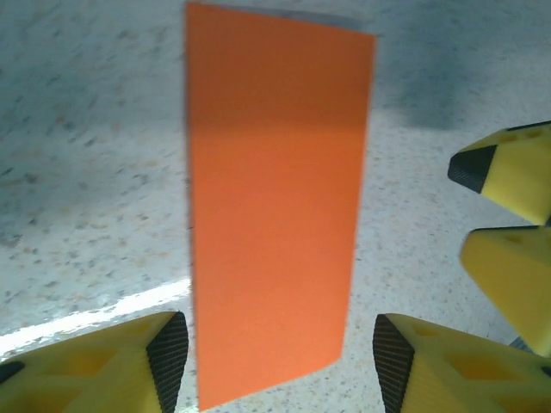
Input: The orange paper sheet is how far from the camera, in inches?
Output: 6.1
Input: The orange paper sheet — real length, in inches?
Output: 7.8
